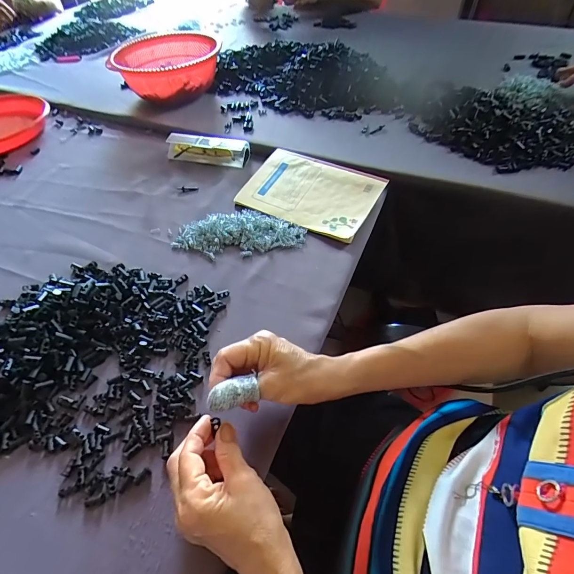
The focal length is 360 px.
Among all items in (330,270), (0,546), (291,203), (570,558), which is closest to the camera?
(570,558)

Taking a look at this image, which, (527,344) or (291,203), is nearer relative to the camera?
(527,344)

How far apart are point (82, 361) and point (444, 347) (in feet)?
1.280

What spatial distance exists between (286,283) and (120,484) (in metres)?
0.280

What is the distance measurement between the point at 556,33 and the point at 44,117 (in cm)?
132.5

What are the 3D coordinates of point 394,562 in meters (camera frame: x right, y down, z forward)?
(0.082, 0.210, 0.274)

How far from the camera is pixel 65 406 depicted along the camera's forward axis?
0.375m

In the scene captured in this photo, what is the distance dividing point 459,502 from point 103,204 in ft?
2.101

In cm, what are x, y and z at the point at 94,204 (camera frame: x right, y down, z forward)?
(-33.1, -14.1, 61.6)

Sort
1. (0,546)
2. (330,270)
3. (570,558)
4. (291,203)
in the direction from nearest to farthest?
(570,558)
(0,546)
(330,270)
(291,203)

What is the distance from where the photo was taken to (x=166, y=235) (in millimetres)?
549

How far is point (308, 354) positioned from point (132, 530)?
8.34 inches

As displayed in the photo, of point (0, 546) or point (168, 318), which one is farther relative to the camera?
point (168, 318)

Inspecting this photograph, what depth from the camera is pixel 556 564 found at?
0.192m

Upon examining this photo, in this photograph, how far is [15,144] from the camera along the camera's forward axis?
757 mm

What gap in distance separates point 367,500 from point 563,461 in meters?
0.188

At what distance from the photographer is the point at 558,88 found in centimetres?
75.5

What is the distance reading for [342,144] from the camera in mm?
715

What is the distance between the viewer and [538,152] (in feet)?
1.939

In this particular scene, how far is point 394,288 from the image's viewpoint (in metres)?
0.853

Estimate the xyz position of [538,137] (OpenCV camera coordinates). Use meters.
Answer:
(0.428, -0.255, 0.609)

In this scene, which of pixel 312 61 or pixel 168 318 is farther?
pixel 312 61

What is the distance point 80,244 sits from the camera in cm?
54.9
